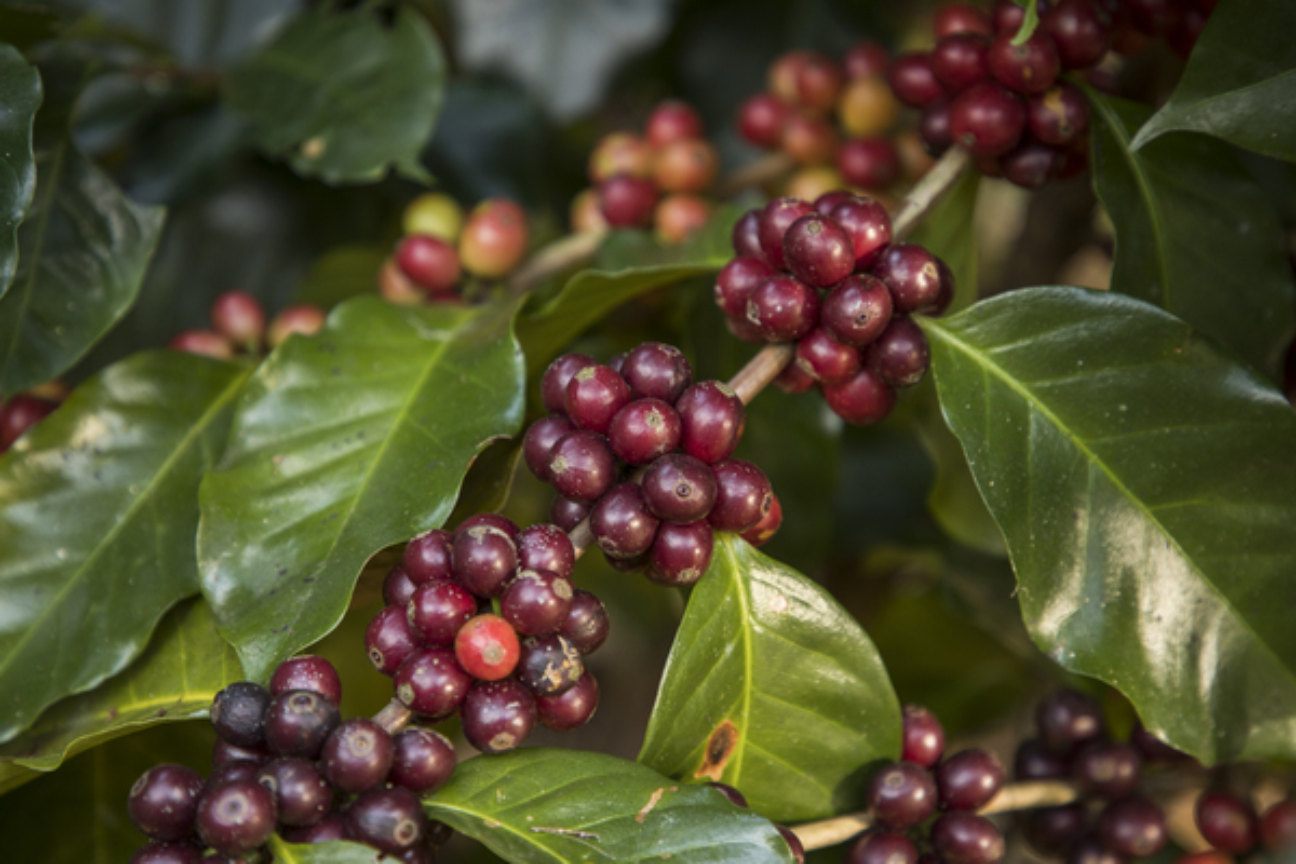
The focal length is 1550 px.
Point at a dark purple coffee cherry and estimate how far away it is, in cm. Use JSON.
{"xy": [711, 422], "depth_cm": 26.8}
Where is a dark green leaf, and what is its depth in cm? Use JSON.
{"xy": [346, 461], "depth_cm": 30.3}
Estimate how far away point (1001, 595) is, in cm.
41.0
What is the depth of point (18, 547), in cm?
30.9
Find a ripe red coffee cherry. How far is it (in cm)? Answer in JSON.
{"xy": [988, 119], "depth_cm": 30.9}
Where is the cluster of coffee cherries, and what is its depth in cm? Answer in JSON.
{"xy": [649, 461], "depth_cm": 26.9}
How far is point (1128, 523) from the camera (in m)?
0.279
